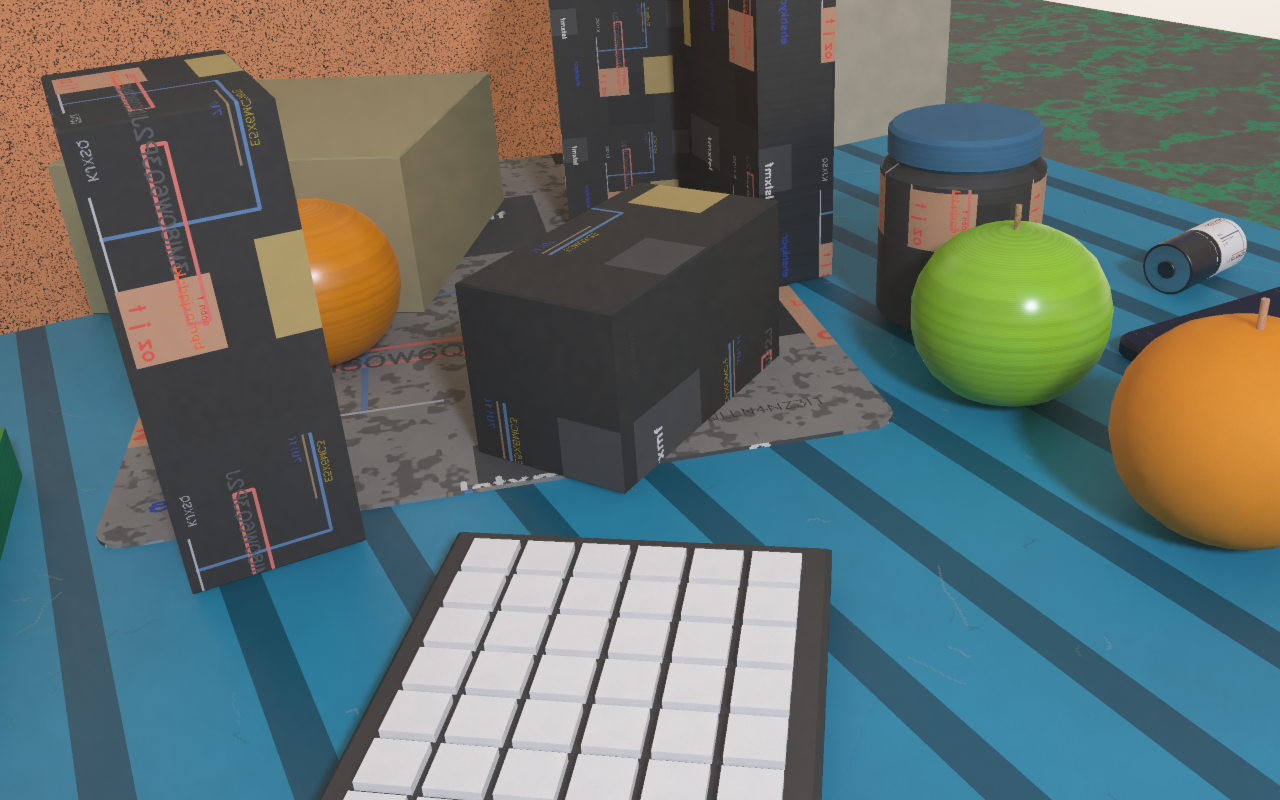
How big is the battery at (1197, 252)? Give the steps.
True size ≈ 5.5 cm
Opposite edges: (1147, 278), (1242, 231)
Size in the image = √((1242 − 1147)² + (278 − 231)²) = 106 px
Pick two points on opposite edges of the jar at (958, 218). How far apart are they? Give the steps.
True size ≈ 7.2 cm
Opposite edges: (878, 216), (1041, 221)
Size in the image = √((1041 − 878)² + (221 − 216)²) = 163 px
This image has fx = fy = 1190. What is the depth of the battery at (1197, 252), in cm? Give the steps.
Distance = focal length × true size ÷ size in the image = 1190 × 5.5 ÷ 106 = 61.7 cm
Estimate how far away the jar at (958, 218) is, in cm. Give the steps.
Distance = focal length × true size ÷ size in the image = 1190 × 7.2 ÷ 163 = 52.6 cm
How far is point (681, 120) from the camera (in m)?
0.691
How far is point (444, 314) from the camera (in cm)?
61.6
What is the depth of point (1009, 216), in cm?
52.2
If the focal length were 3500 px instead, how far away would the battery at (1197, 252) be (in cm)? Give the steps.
Distance = focal length × true size ÷ size in the image = 3500 × 5.5 ÷ 106 = 181.6 cm
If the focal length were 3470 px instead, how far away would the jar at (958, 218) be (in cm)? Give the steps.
Distance = focal length × true size ÷ size in the image = 3470 × 7.2 ÷ 163 = 153.3 cm
